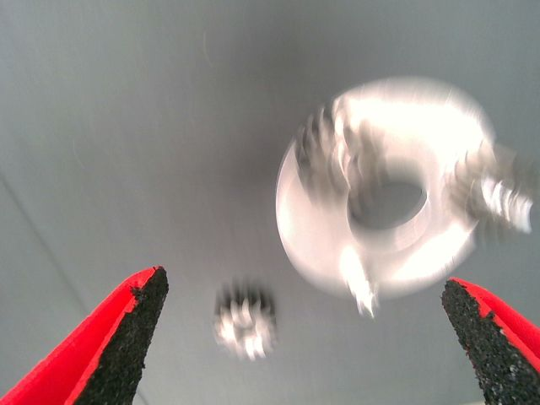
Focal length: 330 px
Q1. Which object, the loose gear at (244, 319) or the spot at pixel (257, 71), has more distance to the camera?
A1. The loose gear at (244, 319), I'd say.

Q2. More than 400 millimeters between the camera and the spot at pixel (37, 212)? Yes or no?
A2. no

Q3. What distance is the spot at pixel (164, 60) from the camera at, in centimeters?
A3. 15.7 centimeters, roughly.

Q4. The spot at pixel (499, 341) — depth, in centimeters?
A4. The depth is 7.3 centimeters.

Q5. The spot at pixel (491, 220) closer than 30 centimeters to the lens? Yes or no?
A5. yes

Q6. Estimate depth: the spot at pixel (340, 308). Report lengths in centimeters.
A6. Its depth is about 24.2 centimeters.

